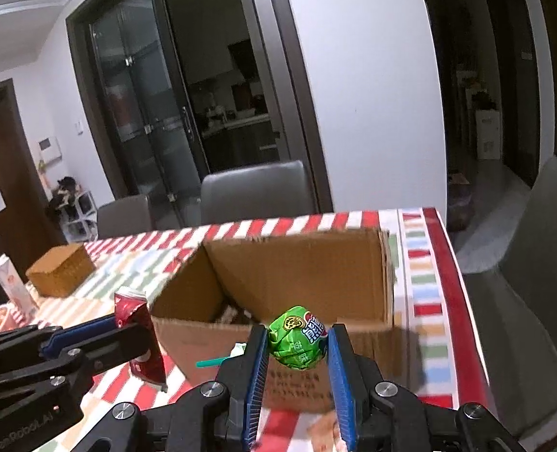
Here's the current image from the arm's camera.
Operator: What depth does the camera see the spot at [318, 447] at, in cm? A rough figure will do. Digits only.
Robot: 22
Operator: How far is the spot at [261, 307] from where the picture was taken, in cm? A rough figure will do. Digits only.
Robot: 41
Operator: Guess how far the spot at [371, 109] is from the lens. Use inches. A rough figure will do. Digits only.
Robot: 49
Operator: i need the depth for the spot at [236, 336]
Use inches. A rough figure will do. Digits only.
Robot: 9
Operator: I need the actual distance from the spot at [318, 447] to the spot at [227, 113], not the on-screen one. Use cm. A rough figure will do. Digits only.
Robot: 414
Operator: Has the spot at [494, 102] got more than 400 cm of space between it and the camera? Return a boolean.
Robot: False
